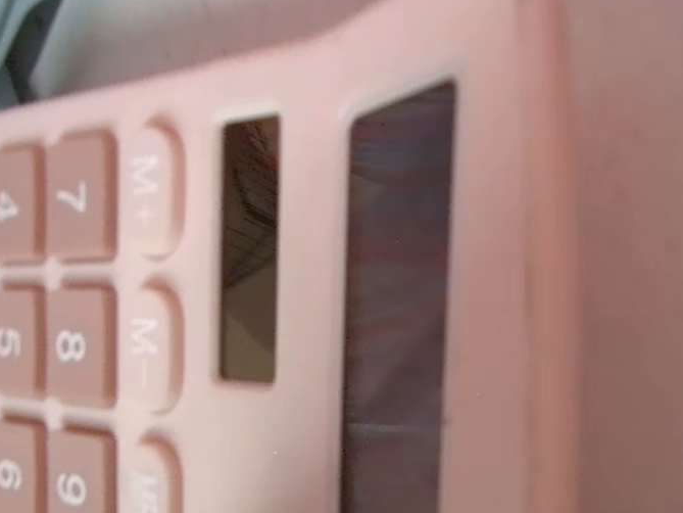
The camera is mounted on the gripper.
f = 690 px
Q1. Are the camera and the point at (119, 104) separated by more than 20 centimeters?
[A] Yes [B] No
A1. B

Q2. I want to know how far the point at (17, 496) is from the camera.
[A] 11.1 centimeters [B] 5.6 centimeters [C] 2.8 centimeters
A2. A

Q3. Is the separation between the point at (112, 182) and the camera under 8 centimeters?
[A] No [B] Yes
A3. A

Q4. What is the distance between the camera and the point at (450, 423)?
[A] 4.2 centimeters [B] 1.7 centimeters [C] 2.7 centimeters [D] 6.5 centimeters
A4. D

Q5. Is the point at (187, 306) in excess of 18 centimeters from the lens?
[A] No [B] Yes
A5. A

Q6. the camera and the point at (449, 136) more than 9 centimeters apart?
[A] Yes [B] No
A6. B

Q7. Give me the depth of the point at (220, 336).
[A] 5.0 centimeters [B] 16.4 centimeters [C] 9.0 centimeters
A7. C

